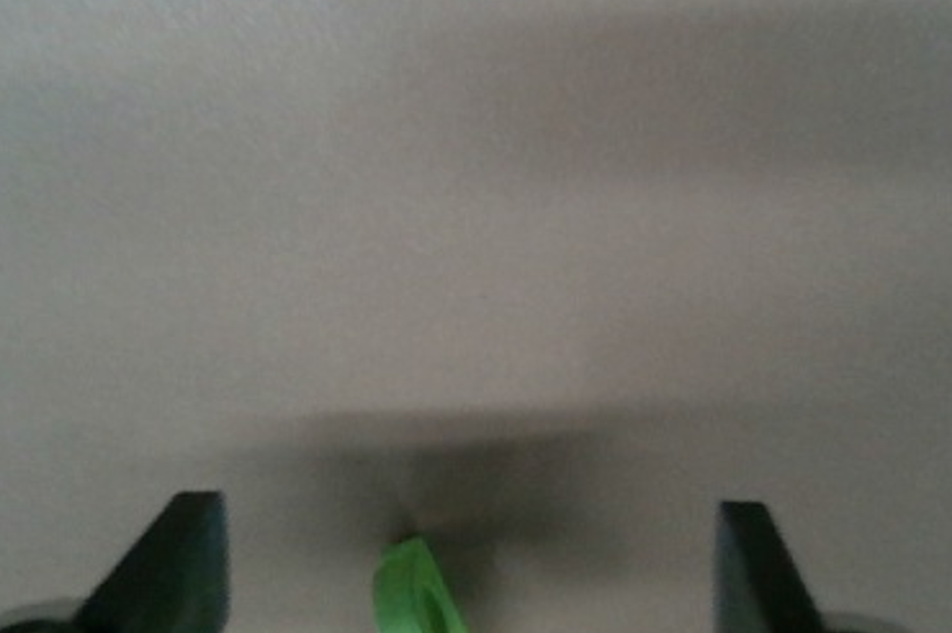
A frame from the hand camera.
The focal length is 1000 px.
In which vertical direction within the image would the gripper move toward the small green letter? down
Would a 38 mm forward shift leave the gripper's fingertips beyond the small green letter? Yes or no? yes
